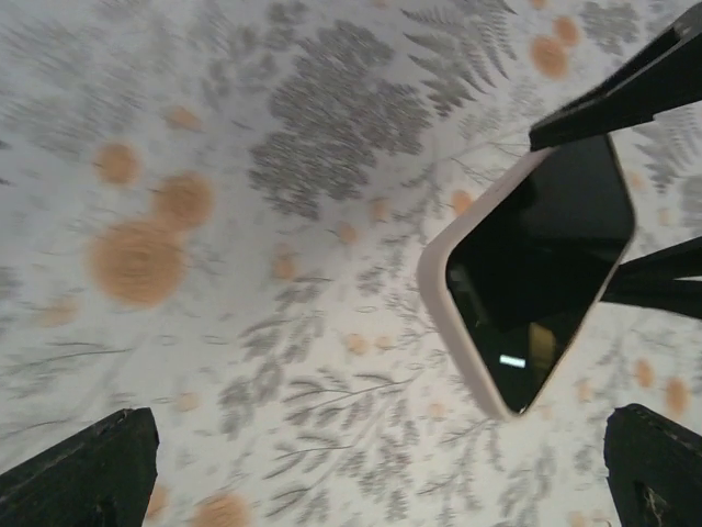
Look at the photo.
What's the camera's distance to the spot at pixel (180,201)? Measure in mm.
269 mm.

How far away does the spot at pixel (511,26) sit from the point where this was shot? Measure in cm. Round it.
Approximately 39 cm.

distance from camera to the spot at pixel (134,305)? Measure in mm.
251 mm.

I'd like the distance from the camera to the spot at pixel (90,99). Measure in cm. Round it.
About 26 cm.

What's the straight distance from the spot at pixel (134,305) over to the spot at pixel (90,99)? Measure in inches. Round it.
~5 in

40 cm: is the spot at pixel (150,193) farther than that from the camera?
no

